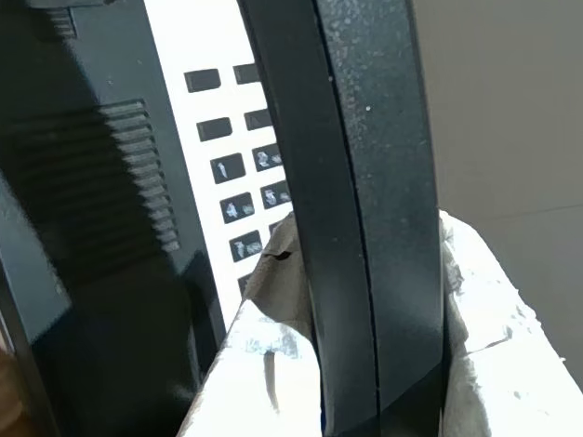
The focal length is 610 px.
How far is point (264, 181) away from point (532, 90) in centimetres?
56.8

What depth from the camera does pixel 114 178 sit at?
8.47 inches

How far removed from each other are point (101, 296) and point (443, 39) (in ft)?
2.196

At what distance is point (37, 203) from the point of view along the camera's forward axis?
0.648 feet

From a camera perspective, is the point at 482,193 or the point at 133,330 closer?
the point at 133,330

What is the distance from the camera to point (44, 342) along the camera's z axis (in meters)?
0.197

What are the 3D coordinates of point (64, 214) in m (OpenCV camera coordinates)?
(-0.075, -0.001, 0.203)

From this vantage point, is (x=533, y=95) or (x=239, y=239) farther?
(x=533, y=95)

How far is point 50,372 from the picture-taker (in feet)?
0.650

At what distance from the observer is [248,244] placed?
256 mm

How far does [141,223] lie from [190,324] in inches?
1.74

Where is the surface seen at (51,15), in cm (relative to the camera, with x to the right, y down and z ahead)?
(-7.8, -6.6, 20.3)

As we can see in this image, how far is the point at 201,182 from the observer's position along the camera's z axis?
24.0 centimetres

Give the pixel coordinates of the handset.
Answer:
(362,149)

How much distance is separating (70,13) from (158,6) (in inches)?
1.32

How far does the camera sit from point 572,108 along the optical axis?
2.312ft

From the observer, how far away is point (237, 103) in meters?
0.250
